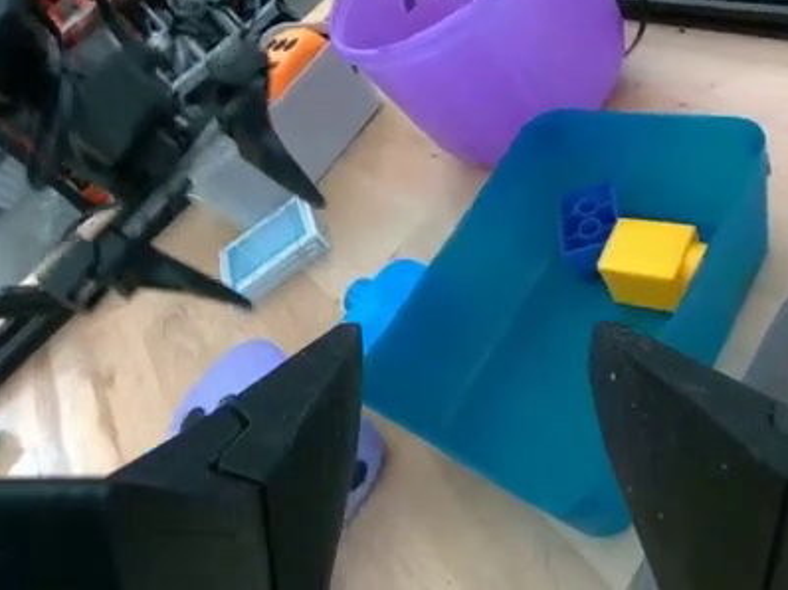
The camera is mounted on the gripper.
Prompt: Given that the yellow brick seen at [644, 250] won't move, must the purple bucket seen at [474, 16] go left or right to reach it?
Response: right

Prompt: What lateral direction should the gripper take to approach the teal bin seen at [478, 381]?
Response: right

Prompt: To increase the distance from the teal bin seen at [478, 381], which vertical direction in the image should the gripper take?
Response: up

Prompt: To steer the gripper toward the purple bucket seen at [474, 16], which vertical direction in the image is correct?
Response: up

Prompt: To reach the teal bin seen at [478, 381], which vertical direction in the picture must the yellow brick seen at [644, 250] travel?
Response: down

